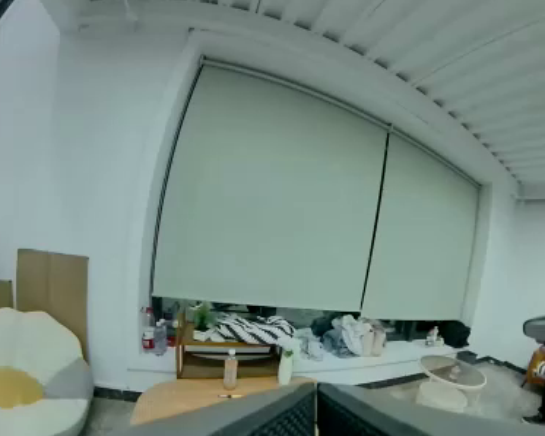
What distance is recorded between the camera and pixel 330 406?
0.241 ft

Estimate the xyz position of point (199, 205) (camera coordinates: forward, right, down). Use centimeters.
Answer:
(160.1, -51.4, -9.7)

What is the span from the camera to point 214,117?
1.69 metres

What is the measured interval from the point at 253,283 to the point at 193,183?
2.733 feet

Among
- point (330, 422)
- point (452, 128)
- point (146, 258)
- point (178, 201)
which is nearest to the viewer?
point (330, 422)

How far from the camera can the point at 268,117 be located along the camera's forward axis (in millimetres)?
1767

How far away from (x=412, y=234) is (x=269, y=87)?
1.89m

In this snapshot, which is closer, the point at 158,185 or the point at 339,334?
the point at 158,185

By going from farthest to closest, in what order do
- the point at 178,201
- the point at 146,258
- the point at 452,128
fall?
the point at 452,128 → the point at 178,201 → the point at 146,258

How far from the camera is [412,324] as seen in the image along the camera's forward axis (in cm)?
196.6

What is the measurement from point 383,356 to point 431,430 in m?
2.16

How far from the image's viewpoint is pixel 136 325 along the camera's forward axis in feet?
4.03

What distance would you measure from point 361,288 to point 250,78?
6.634 ft

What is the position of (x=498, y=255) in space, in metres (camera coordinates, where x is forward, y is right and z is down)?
(2.108, 3.140, 0.319)

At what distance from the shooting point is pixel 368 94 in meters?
1.77

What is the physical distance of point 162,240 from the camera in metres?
1.53

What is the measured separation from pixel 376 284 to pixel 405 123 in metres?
1.62

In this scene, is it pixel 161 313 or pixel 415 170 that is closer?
pixel 161 313

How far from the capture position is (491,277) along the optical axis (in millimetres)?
2026

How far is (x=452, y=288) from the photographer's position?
2070 millimetres

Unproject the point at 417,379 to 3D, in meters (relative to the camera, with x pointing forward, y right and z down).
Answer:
(1.634, 1.553, 1.711)

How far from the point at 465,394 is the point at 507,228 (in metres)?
2.63
